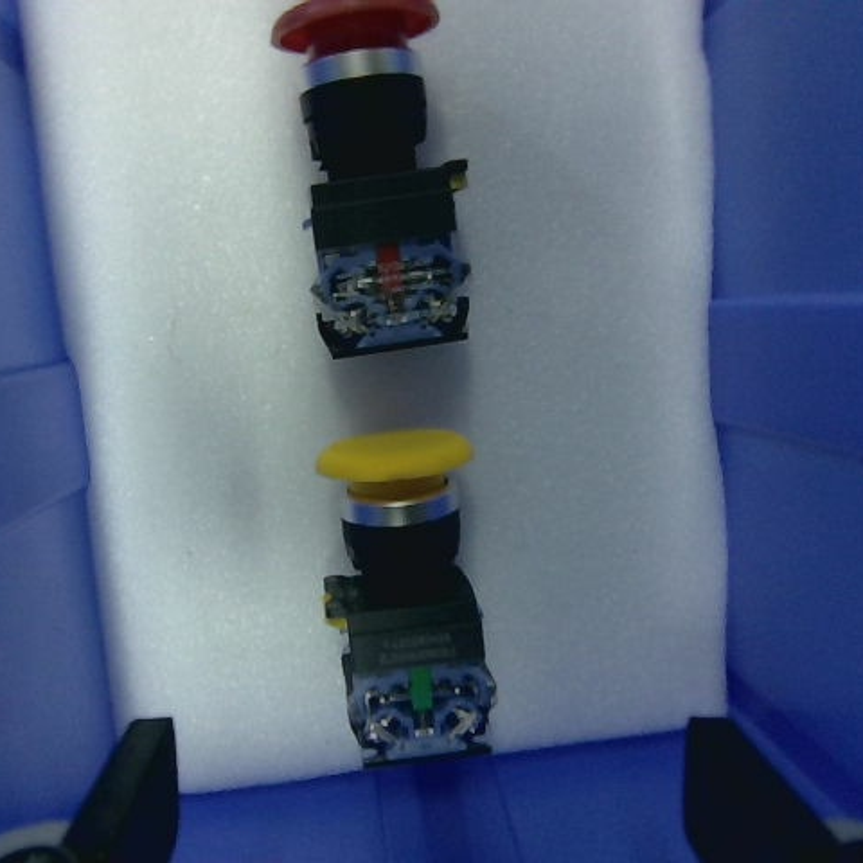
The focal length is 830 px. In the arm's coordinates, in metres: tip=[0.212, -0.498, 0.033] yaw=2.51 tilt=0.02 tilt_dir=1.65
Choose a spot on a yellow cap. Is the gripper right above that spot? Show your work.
Yellow cap: pixel (391, 457)
Spot straight below the gripper: (431, 700)
Offset right in the picture ~ -0.009 m
Offset up in the picture ~ 0.051 m
Picture right, in the arm's axes = (cos(yaw), sin(yaw)) = (cos(2.51), sin(2.51)) = (-0.807, 0.590)
Picture up, in the arm's axes = (-sin(yaw), cos(yaw)) = (-0.590, -0.807)
Move = offset right * picture right + offset up * picture up = -0.009 * (-0.807, 0.590) + 0.051 * (-0.590, -0.807) = (-0.023, -0.046) m
New position = tip + move = (0.212, -0.498) + (-0.023, -0.046) = (0.189, -0.544) m
Length of the move = sqrt((-0.023)**2 + (-0.046)**2) = 0.051 m
Lined up (within 0.02 m)? 0.051 >= 0.02, so no
